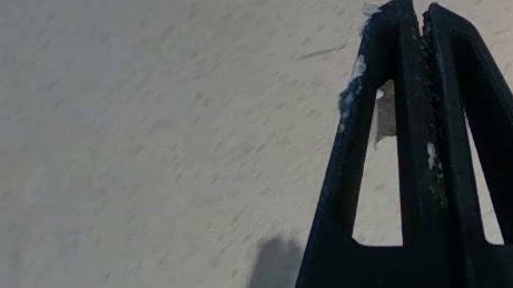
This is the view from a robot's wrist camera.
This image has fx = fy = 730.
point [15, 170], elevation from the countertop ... 0 mm
